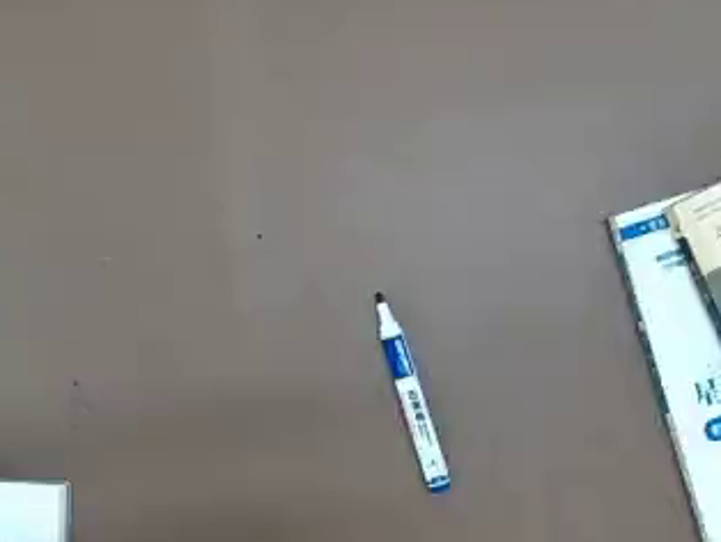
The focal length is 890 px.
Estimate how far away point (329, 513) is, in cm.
59.7
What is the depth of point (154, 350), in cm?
58.7
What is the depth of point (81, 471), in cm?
59.0
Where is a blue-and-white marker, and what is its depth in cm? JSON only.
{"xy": [398, 352], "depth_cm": 58.0}
